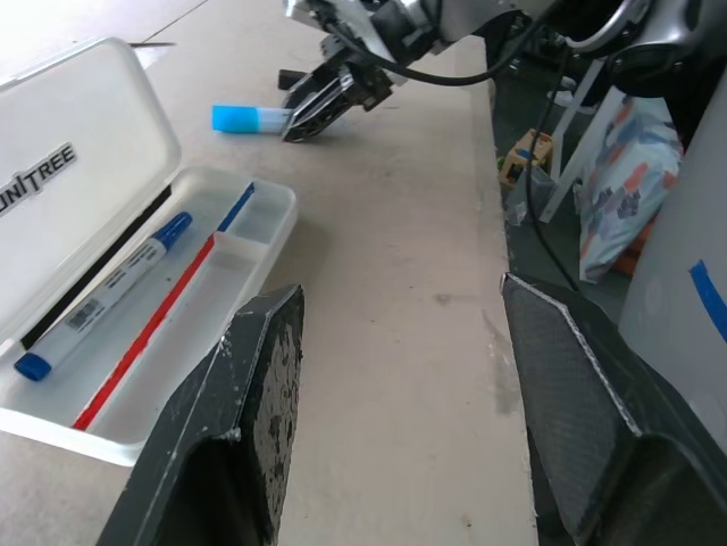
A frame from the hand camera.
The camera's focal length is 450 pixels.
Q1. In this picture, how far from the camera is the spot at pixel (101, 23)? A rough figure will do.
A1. 18 inches

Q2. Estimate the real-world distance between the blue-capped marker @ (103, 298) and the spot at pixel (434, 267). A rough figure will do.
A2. 8 inches

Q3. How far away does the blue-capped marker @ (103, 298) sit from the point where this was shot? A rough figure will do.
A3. 9 inches

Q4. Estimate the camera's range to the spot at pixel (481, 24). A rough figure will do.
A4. 12 inches

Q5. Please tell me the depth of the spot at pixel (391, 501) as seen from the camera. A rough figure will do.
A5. 8 inches

